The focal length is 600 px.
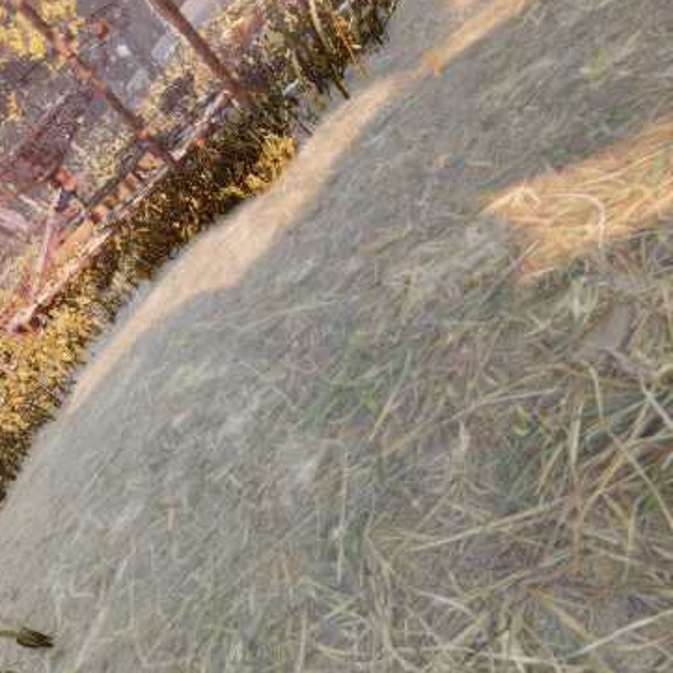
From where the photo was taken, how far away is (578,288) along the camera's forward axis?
7.30ft

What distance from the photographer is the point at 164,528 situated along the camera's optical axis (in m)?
3.00

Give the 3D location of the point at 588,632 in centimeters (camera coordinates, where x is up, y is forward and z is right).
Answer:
(-69, 133, 58)

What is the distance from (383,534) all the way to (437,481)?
25cm

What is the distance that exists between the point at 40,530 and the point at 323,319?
2910mm

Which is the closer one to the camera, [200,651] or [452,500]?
[452,500]

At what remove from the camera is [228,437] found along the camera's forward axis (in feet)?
10.7

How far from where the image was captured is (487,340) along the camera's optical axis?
2.35 metres

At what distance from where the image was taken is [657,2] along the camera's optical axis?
141 inches

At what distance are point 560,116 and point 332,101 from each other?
442 cm

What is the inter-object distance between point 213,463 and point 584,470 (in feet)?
6.73

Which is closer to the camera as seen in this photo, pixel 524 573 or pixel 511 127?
pixel 524 573

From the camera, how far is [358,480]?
225 cm

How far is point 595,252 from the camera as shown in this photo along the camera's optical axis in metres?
2.31

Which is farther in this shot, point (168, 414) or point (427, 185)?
point (168, 414)

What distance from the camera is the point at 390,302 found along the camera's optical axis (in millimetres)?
3103

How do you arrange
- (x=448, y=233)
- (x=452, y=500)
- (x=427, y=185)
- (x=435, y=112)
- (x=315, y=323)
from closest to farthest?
(x=452, y=500) → (x=448, y=233) → (x=315, y=323) → (x=427, y=185) → (x=435, y=112)

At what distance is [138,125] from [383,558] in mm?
9288

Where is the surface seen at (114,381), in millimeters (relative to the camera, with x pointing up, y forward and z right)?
(-484, 6091, -2310)

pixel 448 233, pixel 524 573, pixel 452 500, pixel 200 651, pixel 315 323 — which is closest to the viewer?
pixel 524 573

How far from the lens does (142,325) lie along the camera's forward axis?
6741 mm

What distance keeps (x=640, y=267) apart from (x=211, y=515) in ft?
6.81

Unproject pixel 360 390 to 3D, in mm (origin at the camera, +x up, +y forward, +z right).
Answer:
(-256, 2694, 105)
